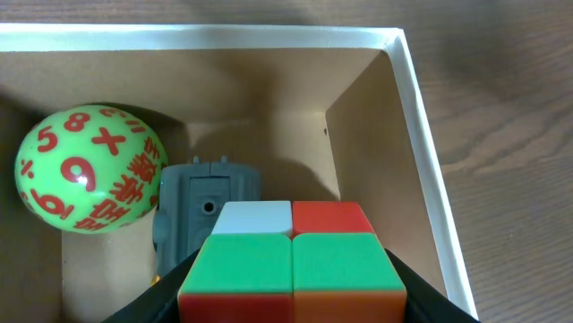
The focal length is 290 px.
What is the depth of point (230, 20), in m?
0.229
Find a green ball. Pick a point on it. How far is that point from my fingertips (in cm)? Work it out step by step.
Where the fingertips would meet: pixel (286, 265), depth ≈ 9.5 cm
Green ball: pixel (92, 157), depth ≈ 12.3 cm
Ahead = object depth - fingertip depth = 12.3 - 9.5 = 2.8 cm
Right of the fingertips ≈ -8.3 cm
Down from the fingertips ≈ -3.6 cm
Straight-line distance = √(ahead² + right² + down²) = √(2.8² + (-8.3)² + (-3.6)²) = 9.5 cm
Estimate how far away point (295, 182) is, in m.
0.211
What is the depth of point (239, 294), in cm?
6.2
